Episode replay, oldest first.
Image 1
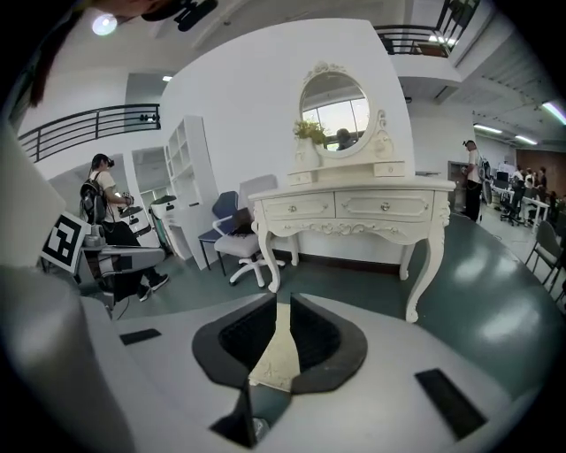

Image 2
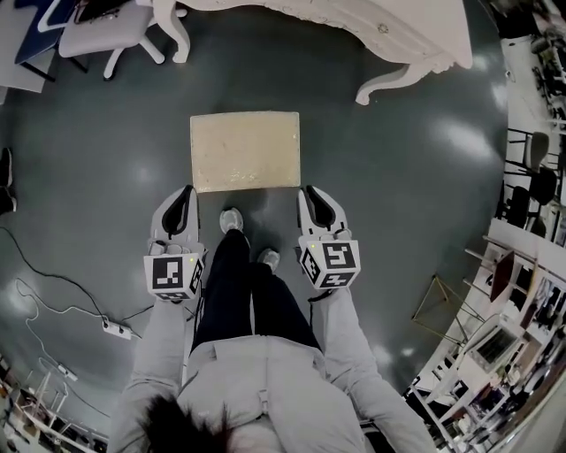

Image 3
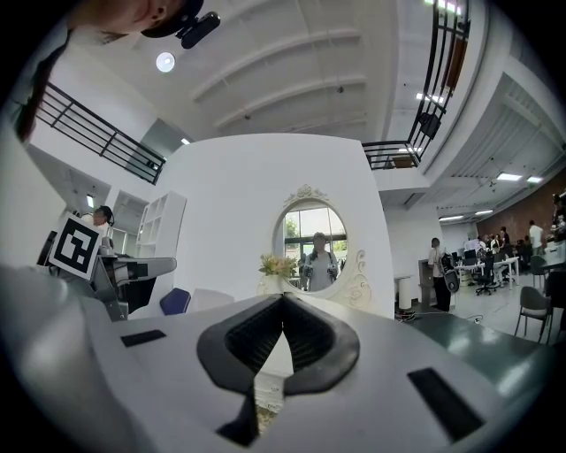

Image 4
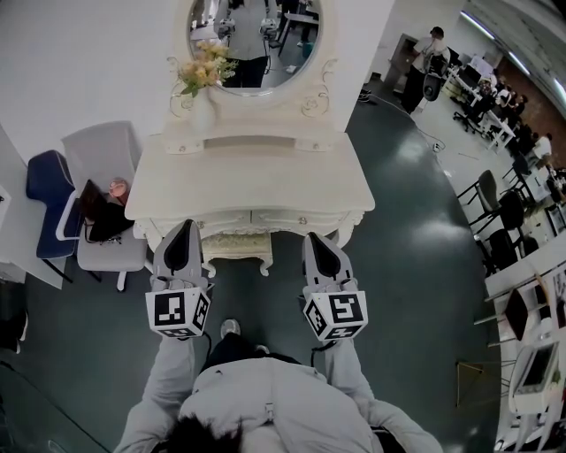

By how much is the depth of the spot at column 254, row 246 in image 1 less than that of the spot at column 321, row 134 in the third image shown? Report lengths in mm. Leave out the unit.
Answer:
3632
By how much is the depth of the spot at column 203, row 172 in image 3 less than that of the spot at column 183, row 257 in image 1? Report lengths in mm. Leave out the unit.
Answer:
272
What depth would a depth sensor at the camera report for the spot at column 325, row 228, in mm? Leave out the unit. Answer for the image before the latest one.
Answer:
777
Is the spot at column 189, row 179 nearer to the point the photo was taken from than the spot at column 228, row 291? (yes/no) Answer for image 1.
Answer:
No.
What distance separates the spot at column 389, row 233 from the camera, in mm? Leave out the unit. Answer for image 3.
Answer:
2843
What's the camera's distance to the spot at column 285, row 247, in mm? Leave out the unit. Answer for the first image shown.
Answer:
1356
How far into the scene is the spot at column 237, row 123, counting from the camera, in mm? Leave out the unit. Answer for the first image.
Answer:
1063
